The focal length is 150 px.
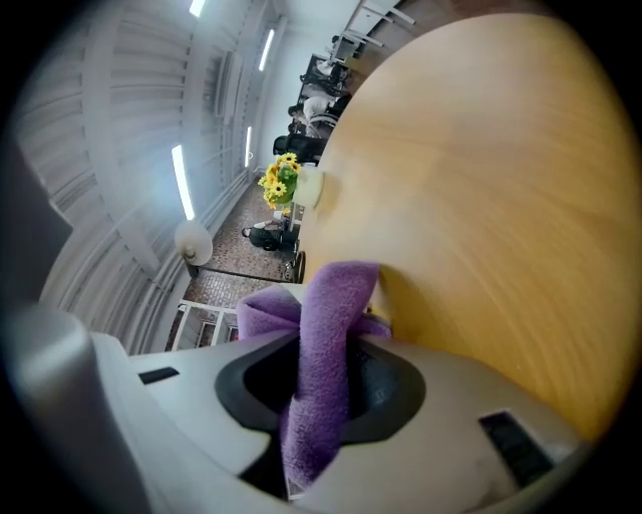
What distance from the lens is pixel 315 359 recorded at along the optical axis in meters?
0.078

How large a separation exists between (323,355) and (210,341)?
2.617 m

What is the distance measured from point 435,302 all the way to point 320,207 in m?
0.382

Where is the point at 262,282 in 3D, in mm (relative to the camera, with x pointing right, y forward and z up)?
(-1108, 2684, -563)

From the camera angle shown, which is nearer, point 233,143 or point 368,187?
point 368,187

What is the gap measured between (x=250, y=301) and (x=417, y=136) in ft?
0.644

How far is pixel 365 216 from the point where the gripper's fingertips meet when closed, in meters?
0.131

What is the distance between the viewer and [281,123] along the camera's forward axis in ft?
11.398

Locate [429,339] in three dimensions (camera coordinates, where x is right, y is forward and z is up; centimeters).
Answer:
(6.5, 7.2, -5.3)

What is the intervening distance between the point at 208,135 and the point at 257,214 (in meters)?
2.299

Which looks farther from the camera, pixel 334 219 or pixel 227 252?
pixel 227 252

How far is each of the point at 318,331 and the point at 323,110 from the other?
2.586m

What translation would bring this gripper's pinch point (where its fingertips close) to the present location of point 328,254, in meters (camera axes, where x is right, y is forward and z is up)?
(0.020, 0.179, 0.049)

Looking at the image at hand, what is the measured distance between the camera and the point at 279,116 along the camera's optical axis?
3.301 m

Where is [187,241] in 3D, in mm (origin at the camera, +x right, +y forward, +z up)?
(-432, 391, 35)

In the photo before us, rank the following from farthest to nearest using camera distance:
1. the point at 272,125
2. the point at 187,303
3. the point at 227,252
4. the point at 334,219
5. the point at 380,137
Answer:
the point at 272,125 → the point at 227,252 → the point at 187,303 → the point at 334,219 → the point at 380,137

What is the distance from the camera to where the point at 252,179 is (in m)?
4.708

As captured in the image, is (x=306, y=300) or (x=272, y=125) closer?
(x=306, y=300)

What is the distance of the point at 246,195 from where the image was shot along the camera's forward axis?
4.439 meters

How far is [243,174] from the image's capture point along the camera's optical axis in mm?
4284

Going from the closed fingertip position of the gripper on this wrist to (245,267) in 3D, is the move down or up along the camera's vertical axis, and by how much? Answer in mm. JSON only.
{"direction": "down", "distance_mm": 245}

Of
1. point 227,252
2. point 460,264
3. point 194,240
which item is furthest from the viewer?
point 227,252

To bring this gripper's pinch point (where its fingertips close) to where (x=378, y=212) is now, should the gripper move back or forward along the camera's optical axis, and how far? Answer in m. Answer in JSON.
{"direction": "forward", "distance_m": 0.043}

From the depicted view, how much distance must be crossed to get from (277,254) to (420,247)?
3315 mm

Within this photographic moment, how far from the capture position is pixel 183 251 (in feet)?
1.308

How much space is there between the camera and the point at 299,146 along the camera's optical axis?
1.598 meters

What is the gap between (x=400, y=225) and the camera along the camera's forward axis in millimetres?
116
